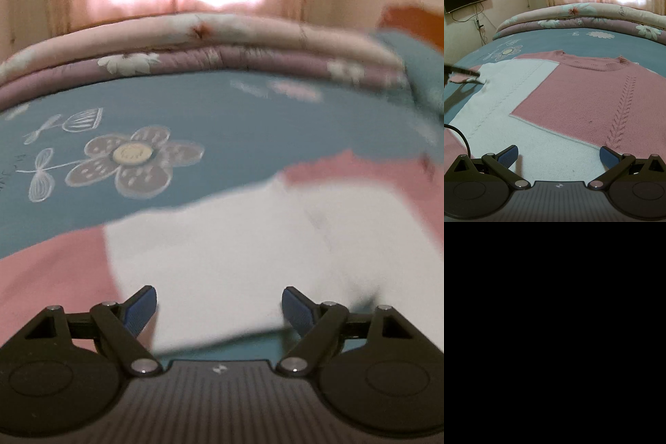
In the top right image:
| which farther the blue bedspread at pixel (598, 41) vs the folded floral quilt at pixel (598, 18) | The folded floral quilt |
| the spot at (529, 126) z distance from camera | 18.9 centimeters |
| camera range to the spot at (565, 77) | 27.0 centimeters |
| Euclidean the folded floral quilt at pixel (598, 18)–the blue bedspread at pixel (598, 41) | 36.3 centimeters |
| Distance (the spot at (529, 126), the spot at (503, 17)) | 217.3 centimeters |
